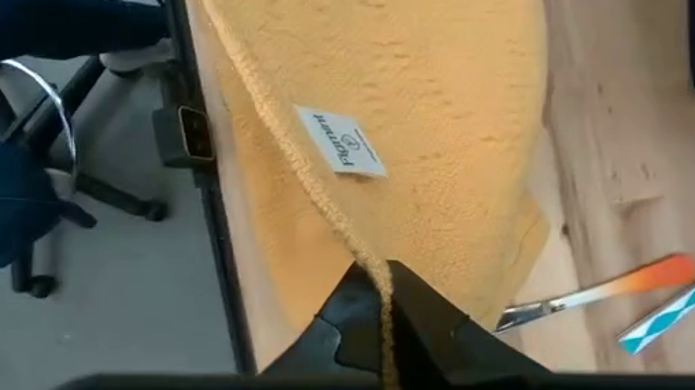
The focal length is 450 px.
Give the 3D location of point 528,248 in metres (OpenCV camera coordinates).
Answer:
(0.142, 0.042, 0.349)

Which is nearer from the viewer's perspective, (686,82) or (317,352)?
(317,352)

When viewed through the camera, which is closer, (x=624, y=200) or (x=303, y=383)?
(x=303, y=383)

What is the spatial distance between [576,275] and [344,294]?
13.00 inches

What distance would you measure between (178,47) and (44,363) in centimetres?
126.8

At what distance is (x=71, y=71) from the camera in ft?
3.838

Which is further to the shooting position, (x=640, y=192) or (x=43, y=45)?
(x=43, y=45)

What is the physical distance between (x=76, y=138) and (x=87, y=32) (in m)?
0.481

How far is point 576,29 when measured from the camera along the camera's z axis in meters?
0.349

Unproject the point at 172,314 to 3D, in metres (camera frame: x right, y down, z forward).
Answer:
(-0.476, 0.323, 1.189)

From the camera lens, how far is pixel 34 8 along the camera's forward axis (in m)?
0.712

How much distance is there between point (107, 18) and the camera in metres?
0.849

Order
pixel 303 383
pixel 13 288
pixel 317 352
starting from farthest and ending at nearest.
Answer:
pixel 13 288 > pixel 317 352 > pixel 303 383

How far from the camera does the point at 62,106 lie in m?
1.114

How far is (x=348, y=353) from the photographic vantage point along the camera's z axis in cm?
6.1

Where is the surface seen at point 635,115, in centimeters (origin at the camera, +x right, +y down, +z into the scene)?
(22.2, -6.1, 34.4)

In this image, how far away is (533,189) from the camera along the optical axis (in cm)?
35.6

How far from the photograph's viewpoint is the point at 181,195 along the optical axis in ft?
3.866

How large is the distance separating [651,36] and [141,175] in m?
1.157

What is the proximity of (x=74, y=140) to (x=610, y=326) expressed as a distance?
4.255 ft

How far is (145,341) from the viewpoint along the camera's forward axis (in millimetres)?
1199

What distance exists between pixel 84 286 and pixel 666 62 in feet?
4.454

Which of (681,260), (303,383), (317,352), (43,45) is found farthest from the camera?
(43,45)
